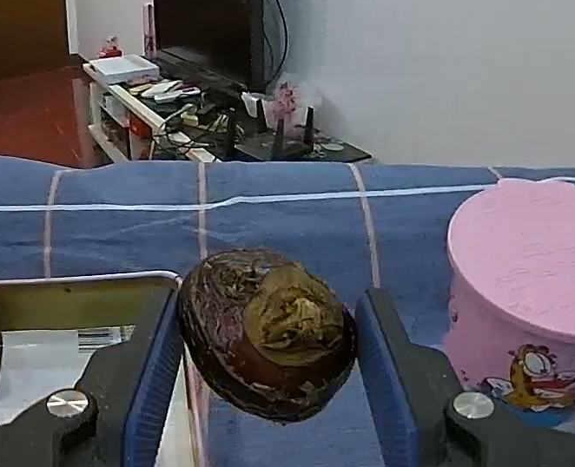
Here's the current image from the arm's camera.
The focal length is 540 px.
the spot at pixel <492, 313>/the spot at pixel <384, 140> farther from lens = The spot at pixel <384, 140>.
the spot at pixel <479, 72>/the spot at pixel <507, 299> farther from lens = The spot at pixel <479, 72>.
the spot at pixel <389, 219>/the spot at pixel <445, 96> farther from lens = The spot at pixel <445, 96>.
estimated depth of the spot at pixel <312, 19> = 55.7 in.
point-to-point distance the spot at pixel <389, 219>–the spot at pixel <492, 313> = 4.5 in.
